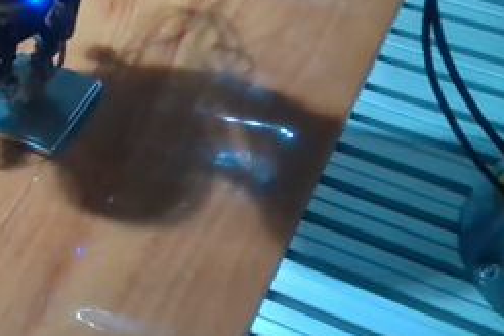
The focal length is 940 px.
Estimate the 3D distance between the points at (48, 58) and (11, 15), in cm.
11.4
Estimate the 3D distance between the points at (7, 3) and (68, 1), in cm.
9.8
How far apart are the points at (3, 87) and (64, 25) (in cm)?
8.5
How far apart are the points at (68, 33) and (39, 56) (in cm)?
4.3
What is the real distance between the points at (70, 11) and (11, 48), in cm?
7.2
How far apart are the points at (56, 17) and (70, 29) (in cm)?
2.1
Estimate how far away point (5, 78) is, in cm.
90.8
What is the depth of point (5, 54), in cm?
88.3
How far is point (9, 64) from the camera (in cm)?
90.0
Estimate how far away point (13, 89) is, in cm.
92.8
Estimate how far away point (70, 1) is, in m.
0.904
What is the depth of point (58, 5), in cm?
90.9
